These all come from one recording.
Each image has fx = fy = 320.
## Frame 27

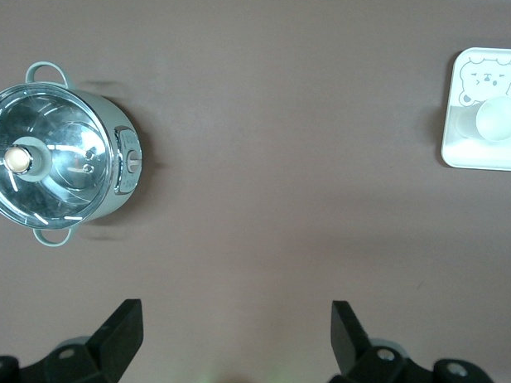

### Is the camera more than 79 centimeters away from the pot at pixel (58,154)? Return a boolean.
false

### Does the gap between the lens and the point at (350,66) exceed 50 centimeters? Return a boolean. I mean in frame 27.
true

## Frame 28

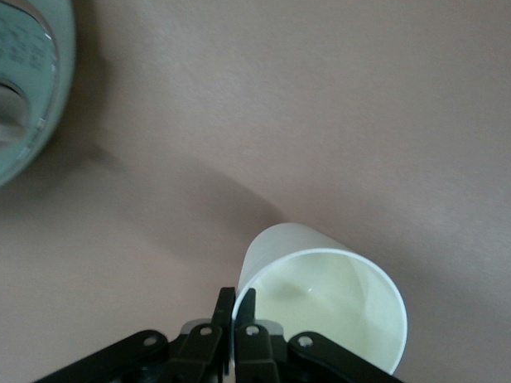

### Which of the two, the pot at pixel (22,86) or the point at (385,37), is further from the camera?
point at (385,37)

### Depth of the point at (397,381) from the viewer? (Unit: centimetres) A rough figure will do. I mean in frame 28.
9

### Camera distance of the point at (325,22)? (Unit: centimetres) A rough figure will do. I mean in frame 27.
61

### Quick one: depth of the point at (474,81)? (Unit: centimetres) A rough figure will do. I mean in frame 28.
23

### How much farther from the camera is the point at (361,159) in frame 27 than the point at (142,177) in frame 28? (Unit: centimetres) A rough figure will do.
38

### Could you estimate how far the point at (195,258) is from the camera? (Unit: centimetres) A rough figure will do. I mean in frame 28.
26

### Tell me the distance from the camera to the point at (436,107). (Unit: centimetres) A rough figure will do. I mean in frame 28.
23

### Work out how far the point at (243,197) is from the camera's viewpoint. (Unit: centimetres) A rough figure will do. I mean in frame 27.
66

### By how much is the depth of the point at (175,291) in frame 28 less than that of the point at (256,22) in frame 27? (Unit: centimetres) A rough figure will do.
35

